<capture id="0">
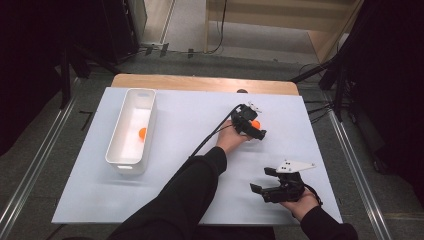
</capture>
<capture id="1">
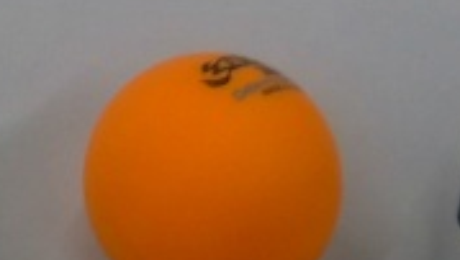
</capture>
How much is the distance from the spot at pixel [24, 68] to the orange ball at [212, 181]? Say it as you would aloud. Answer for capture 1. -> two inches
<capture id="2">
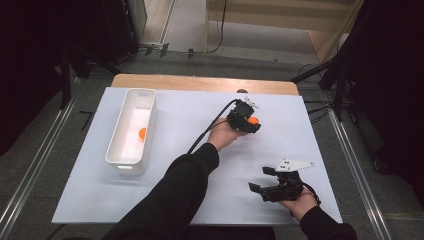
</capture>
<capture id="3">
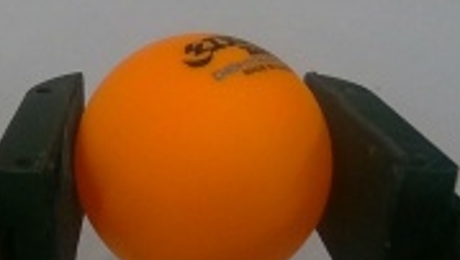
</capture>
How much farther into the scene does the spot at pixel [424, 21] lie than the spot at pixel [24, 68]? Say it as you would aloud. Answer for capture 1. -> one inch
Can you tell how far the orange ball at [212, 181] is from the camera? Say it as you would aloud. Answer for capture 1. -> three inches
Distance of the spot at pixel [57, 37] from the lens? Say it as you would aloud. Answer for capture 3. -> seven inches
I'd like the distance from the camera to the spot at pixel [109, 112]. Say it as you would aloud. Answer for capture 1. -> three inches
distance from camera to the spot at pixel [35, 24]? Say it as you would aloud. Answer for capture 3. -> seven inches
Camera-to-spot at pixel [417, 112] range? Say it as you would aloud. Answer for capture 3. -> seven inches
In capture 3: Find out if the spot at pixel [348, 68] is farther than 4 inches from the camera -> yes
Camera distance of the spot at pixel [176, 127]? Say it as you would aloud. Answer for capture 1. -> three inches
